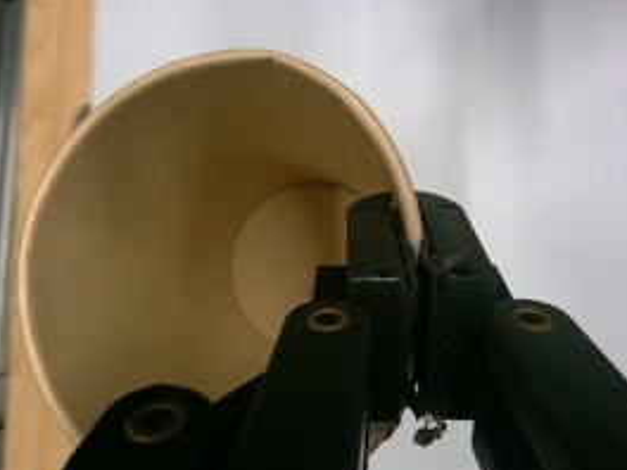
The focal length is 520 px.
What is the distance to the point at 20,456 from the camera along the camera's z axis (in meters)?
0.50

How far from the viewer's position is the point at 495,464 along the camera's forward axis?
74 mm

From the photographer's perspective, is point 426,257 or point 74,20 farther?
point 74,20

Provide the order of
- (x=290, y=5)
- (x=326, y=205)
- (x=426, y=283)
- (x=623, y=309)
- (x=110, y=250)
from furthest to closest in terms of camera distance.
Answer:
1. (x=290, y=5)
2. (x=623, y=309)
3. (x=326, y=205)
4. (x=110, y=250)
5. (x=426, y=283)

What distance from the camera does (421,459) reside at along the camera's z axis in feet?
1.24

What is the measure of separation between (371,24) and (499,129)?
0.14 m

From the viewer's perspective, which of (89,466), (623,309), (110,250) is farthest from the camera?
(623,309)

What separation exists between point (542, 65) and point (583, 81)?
0.03m

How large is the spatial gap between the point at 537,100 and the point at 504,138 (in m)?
0.04

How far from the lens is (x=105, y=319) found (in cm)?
14.1

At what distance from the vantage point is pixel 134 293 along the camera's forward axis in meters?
0.16

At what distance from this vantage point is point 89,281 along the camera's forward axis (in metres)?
0.14

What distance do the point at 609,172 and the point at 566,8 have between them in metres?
0.13

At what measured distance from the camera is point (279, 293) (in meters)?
0.20

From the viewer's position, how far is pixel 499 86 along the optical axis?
38.4 centimetres

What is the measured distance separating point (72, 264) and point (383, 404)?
8.8 centimetres

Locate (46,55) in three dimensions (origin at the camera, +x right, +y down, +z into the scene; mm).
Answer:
(-269, -182, 534)

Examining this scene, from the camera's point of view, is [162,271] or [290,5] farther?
[290,5]

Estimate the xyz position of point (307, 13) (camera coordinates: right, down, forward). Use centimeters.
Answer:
(-0.5, -18.9, 43.5)

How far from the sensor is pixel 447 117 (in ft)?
1.29

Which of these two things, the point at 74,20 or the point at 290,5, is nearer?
the point at 290,5

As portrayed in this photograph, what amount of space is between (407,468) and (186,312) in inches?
10.67

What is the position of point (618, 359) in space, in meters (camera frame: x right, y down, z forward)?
(0.212, 0.087, 0.345)
